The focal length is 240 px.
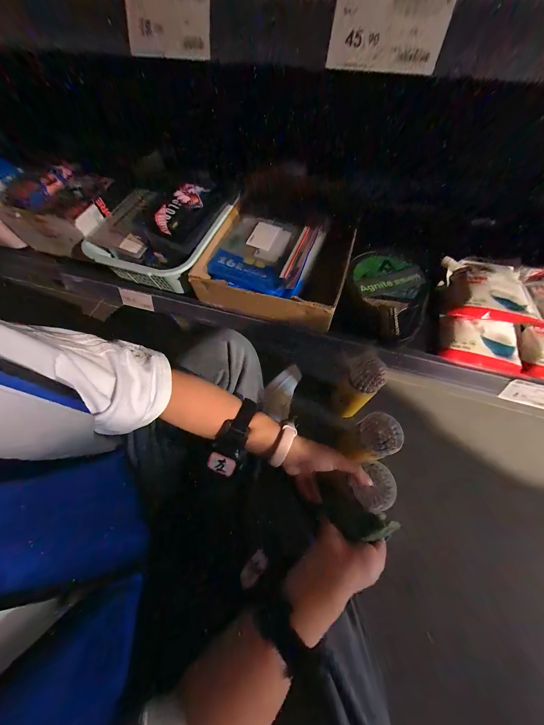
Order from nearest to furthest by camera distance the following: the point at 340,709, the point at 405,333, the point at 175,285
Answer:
1. the point at 340,709
2. the point at 405,333
3. the point at 175,285

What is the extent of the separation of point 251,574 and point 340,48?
0.53 m

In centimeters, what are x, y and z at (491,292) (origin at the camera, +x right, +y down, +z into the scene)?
(41.9, -13.4, 45.5)

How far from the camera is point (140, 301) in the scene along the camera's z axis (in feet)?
1.93

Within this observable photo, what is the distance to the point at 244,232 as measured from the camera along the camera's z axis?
55.2cm

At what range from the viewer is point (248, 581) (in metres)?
0.27

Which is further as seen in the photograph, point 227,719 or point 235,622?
point 235,622

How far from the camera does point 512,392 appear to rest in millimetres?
438

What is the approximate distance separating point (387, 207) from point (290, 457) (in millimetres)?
533

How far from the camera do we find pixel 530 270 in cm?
51.7

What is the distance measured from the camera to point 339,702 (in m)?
0.22

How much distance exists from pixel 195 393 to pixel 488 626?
106.7 cm

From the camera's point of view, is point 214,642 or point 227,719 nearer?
point 227,719

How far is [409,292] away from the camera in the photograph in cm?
49.9

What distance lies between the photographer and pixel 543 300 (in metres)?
0.47

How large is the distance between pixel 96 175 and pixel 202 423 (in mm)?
615

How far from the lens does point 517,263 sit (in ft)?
1.75

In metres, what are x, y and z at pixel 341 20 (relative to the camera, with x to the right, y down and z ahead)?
(0.058, -0.286, 0.200)

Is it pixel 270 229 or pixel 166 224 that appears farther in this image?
pixel 270 229

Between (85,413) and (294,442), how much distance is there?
0.24m

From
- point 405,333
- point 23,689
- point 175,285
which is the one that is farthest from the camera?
point 175,285

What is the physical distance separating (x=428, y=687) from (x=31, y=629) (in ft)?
3.27

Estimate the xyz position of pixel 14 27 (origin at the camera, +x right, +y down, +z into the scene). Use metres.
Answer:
(-0.286, -0.372, 0.265)
